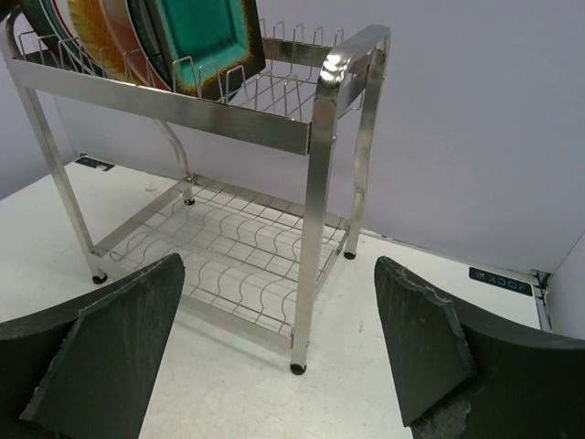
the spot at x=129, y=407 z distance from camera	10 cm
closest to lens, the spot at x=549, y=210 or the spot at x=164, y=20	The spot at x=164, y=20
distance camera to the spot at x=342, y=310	60 cm
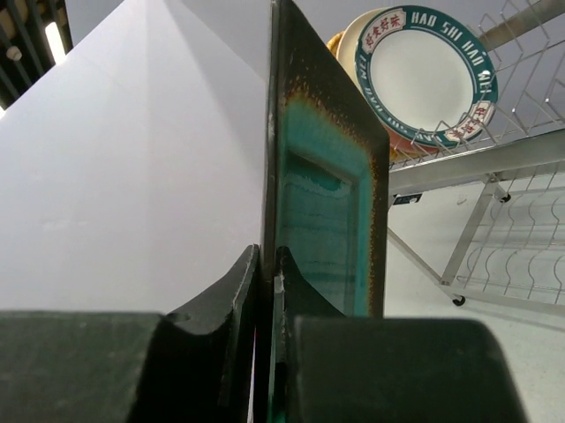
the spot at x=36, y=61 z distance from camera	328 cm
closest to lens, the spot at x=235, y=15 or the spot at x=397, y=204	The spot at x=235, y=15
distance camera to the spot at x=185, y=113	93 cm
